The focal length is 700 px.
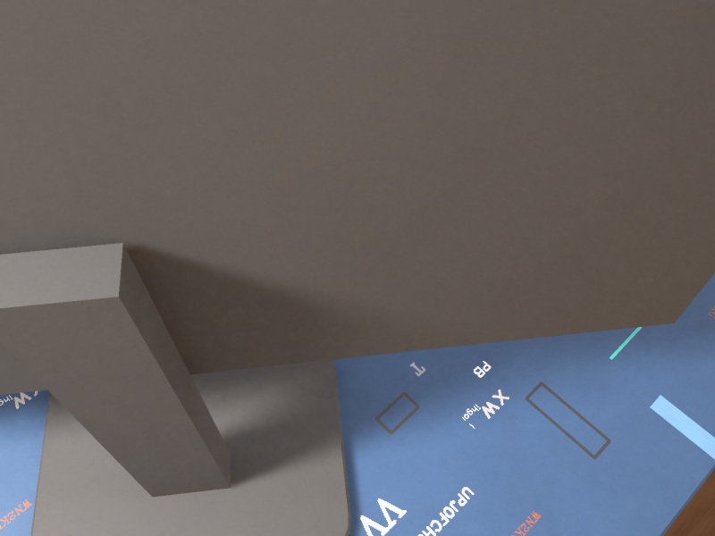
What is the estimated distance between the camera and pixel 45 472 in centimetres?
50.0

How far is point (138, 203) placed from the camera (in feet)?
0.86

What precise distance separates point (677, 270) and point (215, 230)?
23.1cm

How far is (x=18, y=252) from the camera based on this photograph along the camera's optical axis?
0.914ft

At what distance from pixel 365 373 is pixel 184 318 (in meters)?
0.24

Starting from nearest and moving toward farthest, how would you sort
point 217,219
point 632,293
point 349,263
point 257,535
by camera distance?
point 217,219
point 349,263
point 632,293
point 257,535

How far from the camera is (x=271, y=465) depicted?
502mm

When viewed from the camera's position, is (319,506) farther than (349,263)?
Yes

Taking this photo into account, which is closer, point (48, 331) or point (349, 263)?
point (48, 331)

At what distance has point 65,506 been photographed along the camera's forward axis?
1.597 ft

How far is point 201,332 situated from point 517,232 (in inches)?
6.43

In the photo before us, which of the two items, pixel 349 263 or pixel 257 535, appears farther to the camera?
pixel 257 535

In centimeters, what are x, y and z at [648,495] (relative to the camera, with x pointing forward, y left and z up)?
(49.9, -20.8, -16.3)

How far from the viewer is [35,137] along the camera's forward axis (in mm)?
228

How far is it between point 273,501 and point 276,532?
0.069ft

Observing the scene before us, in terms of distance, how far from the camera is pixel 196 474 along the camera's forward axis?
0.46 meters

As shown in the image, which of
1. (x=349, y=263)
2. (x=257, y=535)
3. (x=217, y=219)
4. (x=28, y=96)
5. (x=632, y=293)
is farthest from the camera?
(x=257, y=535)

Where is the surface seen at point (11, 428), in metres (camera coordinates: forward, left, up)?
(0.528, 0.262, -0.121)

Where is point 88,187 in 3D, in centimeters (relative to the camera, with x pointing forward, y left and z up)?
(25.1, 9.7, 2.9)

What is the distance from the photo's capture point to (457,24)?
8.23 inches

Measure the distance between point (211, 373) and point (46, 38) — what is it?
0.37 metres

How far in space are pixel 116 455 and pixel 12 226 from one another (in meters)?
0.19

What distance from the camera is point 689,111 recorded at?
25.3 centimetres
